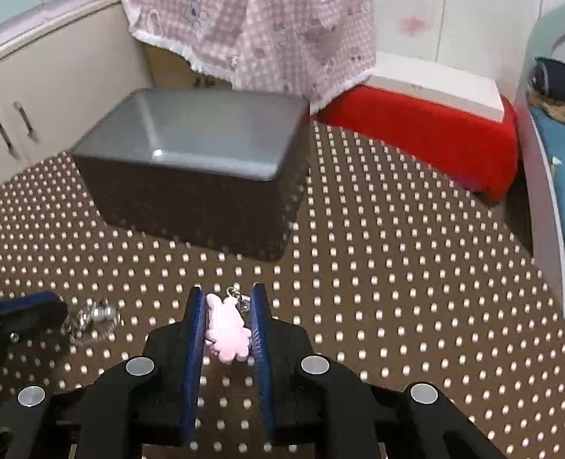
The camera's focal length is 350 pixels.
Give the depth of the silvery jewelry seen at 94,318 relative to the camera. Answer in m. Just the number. 0.193
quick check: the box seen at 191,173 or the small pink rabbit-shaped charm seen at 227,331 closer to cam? small pink rabbit-shaped charm
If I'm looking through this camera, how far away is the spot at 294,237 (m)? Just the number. 0.238
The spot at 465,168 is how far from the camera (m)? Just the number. 1.182
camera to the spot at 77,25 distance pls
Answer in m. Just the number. 0.705
